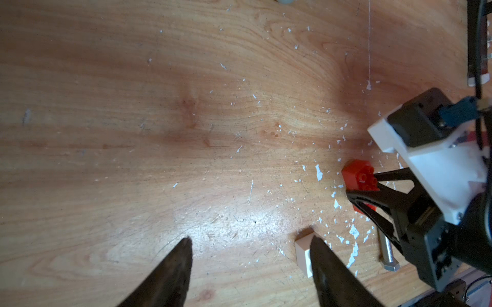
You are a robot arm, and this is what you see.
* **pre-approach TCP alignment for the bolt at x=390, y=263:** right: 216 millimetres and down: 178 millimetres
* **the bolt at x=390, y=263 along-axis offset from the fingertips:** 97 millimetres
